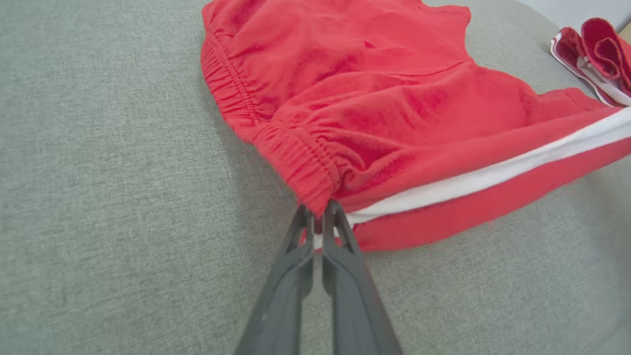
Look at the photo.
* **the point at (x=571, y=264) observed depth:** 19.6 cm
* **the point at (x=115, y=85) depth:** 16.1 cm
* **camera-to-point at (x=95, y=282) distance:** 11.4 cm
